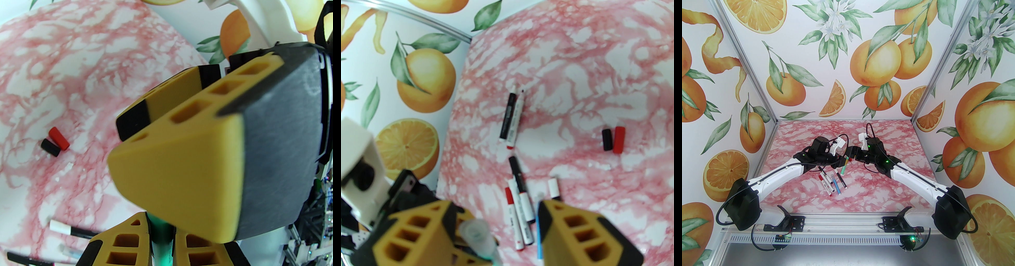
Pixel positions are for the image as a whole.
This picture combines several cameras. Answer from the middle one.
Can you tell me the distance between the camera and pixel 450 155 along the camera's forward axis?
23.01 inches

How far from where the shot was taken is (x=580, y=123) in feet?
0.857

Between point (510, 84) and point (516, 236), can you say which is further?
point (510, 84)

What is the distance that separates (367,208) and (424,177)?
64.5 cm

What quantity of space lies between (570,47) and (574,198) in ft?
0.928

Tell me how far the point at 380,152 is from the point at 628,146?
0.750 meters

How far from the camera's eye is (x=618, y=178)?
0.191m

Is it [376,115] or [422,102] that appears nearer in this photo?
[376,115]

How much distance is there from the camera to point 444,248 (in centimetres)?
6.5

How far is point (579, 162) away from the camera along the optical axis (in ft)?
0.815

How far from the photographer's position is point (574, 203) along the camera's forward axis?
0.768 ft

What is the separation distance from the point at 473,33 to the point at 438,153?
55.7cm

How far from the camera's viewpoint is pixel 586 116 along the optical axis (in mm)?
255

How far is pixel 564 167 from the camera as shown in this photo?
0.266 m

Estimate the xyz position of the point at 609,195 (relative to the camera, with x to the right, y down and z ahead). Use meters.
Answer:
(0.162, 0.102, 0.195)

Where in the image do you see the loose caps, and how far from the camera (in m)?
(618, 140), 0.193 m

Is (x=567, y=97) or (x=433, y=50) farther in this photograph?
(x=433, y=50)

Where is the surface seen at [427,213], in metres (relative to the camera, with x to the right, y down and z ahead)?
(-0.034, 0.043, 0.070)
